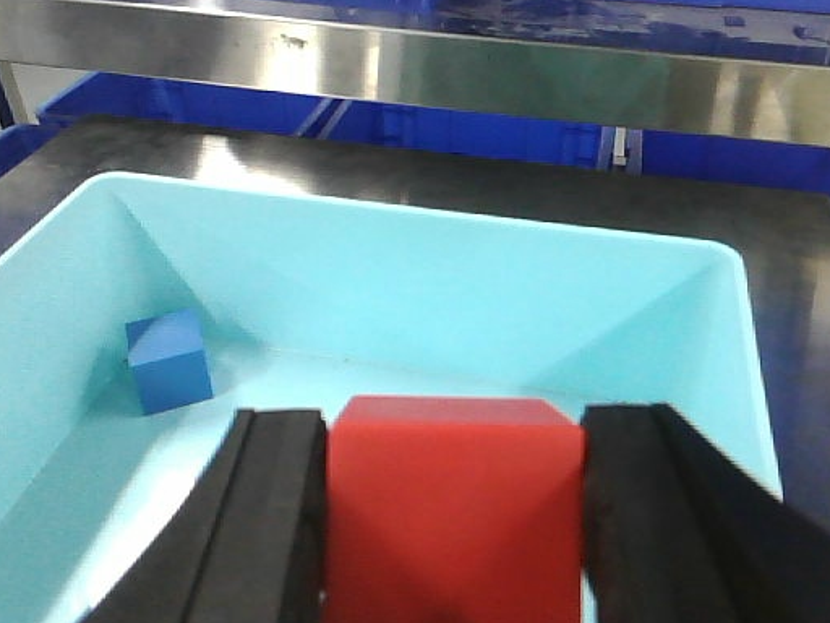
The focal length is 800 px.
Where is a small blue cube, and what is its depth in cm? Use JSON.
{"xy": [166, 343], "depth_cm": 39.9}
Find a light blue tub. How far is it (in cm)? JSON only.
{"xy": [328, 300], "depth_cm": 42.2}
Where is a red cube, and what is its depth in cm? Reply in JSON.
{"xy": [454, 545], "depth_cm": 10.3}
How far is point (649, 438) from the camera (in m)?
0.094
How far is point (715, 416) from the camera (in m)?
0.334
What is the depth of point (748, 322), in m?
0.322
